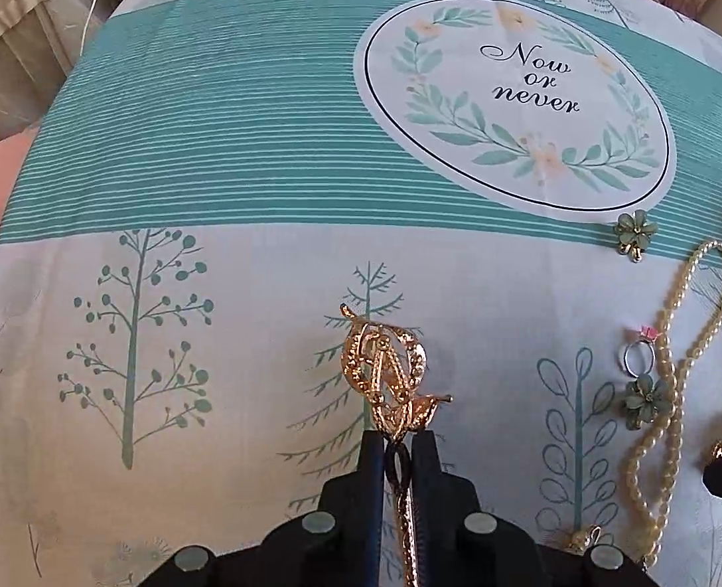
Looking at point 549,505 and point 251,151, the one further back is point 251,151.
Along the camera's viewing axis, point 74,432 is 14.2 cm out.
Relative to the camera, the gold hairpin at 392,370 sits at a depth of 12.5 cm.
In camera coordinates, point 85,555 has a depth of 12.3 cm.
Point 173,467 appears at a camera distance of 13.8 cm.
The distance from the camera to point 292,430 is 14.2 cm.
